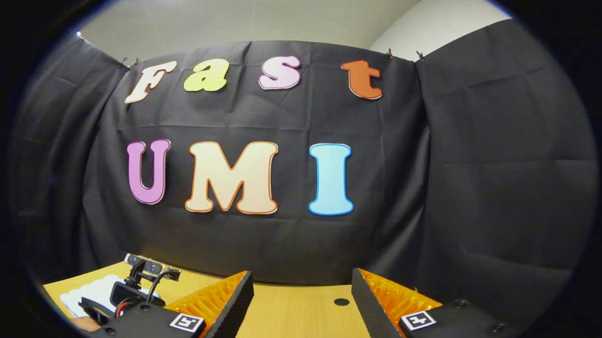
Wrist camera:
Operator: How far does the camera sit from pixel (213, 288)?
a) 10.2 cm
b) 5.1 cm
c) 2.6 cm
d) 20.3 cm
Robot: a
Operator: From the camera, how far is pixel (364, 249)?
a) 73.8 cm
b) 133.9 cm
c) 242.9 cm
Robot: a
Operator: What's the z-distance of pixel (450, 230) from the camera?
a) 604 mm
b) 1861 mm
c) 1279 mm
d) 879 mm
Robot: a
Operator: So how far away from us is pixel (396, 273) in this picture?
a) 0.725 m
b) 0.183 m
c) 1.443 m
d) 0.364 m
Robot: a
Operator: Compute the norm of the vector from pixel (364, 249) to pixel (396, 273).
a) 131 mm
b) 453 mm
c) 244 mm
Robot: c
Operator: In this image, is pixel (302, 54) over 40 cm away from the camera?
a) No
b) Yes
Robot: b
